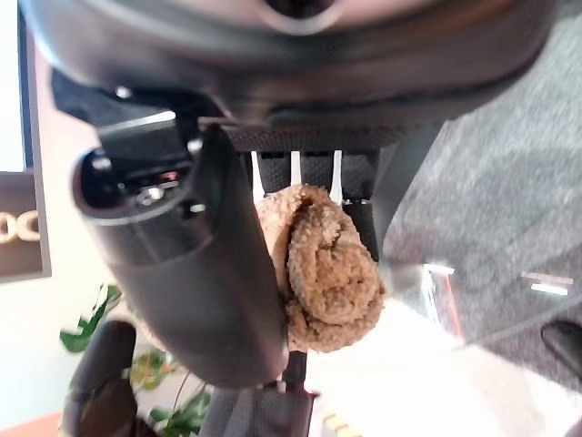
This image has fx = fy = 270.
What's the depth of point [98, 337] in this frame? about 0.143 m
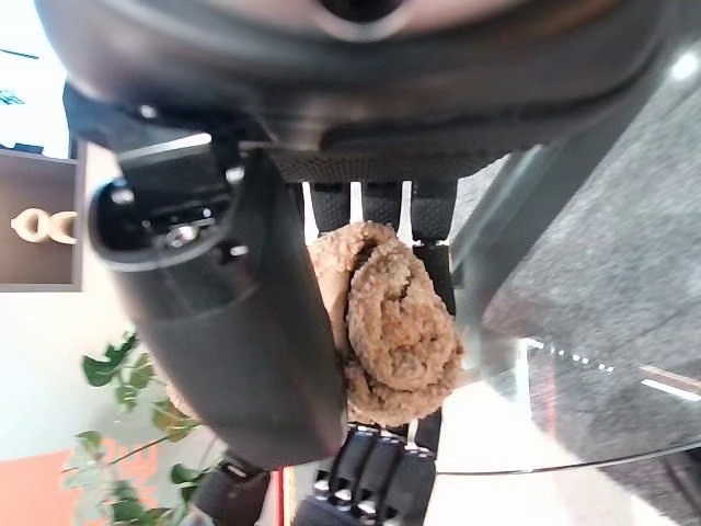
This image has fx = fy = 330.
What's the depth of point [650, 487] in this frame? about 0.475 m
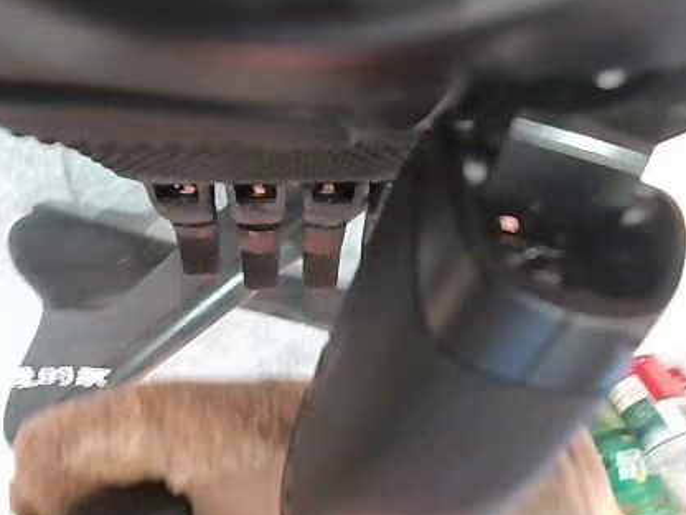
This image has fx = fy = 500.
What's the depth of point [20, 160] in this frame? about 0.638 m
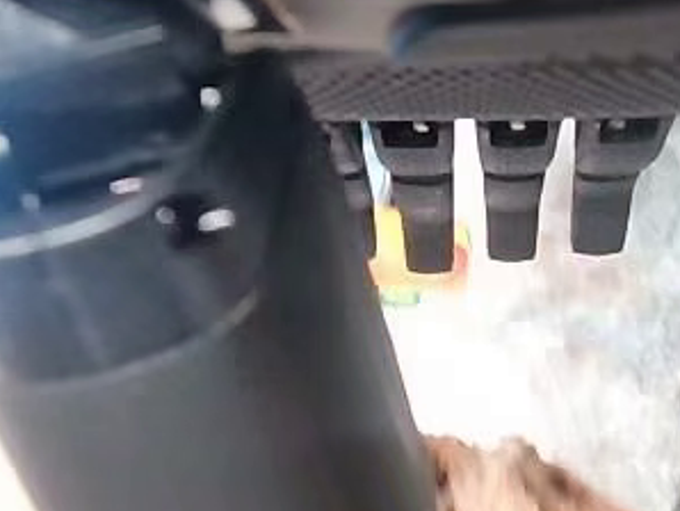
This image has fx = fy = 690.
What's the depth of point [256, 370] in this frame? about 0.074 m
